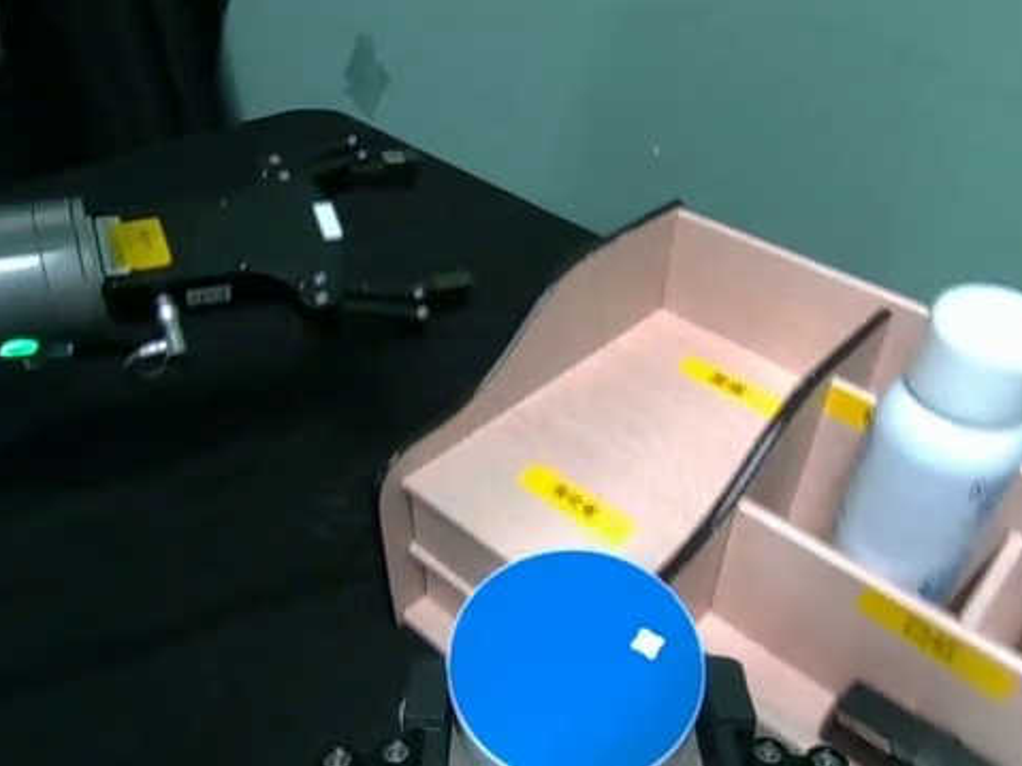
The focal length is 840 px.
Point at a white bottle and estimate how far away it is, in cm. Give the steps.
Location: (948, 444)
Endpoints: (883, 398), (1016, 469)
Span in the image = sqrt((1016 - 883)^2 + (469 - 398)^2) = 151 px
Physical span: about 4.1 cm
Distance = focal length * physical span / span in the image = 840 * 4.1 / 151 = 22.8 cm
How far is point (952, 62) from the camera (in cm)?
42.7
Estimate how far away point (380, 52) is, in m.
0.74
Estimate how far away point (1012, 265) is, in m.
0.45
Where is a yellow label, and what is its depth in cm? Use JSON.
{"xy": [976, 668], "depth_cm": 25.0}
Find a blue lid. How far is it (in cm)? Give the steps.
Location: (577, 653)
Endpoints: (449, 669), (703, 669)
Span in the image = 703 - 449 = 254 px
Physical span: about 4.5 cm
Distance = focal length * physical span / span in the image = 840 * 4.5 / 254 = 14.9 cm
